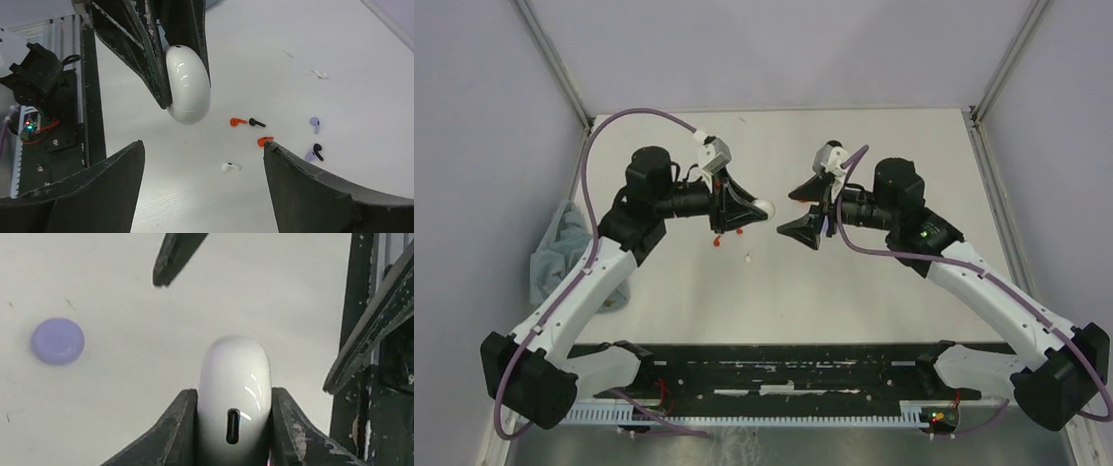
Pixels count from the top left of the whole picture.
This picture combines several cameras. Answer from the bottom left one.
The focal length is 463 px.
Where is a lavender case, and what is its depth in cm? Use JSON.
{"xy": [57, 341], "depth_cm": 45.2}
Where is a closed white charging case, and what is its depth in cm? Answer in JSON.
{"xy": [233, 419], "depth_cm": 11.6}
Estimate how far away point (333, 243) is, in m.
0.660
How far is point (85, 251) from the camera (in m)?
0.537
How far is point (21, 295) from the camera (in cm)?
48.6
